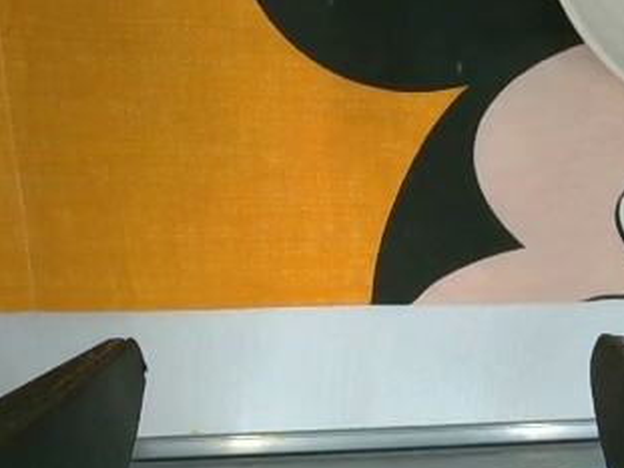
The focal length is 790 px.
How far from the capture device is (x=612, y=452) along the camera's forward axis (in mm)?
132

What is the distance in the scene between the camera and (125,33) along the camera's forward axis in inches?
10.10

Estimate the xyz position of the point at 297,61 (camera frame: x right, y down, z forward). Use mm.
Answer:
(-4, -58, 266)

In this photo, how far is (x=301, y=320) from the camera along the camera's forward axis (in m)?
0.307

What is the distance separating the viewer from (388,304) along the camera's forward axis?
30.7cm

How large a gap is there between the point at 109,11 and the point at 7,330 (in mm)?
125

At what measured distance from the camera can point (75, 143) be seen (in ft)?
0.884

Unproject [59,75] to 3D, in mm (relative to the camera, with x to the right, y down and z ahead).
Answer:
(-82, -51, 260)

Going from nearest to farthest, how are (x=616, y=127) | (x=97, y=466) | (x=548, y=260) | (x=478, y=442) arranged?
1. (x=97, y=466)
2. (x=616, y=127)
3. (x=548, y=260)
4. (x=478, y=442)

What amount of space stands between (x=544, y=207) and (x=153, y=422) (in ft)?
0.584

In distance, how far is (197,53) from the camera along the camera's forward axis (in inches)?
10.29

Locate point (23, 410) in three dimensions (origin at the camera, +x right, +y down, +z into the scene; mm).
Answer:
(-38, 24, 106)

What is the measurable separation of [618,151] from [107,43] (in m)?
0.186

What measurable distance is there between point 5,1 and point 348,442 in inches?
8.43

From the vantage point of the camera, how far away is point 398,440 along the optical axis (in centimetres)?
33.8

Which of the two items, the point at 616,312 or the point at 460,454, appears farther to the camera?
the point at 460,454

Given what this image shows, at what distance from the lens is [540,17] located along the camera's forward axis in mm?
266

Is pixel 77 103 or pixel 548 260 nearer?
pixel 77 103

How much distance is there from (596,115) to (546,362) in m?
0.108

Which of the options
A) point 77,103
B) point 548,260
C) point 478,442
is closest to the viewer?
point 77,103

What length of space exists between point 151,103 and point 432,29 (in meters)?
0.098

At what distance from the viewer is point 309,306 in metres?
0.303

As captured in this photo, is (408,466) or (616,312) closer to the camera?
(616,312)
